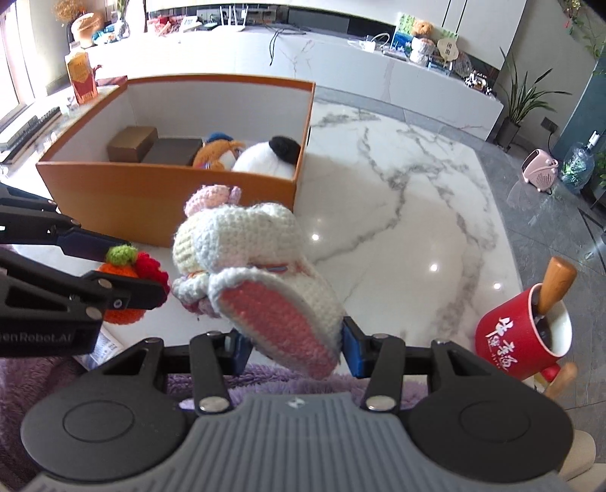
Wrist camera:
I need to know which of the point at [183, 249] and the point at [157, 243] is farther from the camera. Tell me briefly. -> The point at [157, 243].
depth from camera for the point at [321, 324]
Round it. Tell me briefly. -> Close to 12 centimeters.
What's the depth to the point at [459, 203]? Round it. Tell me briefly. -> 40 centimeters or so.
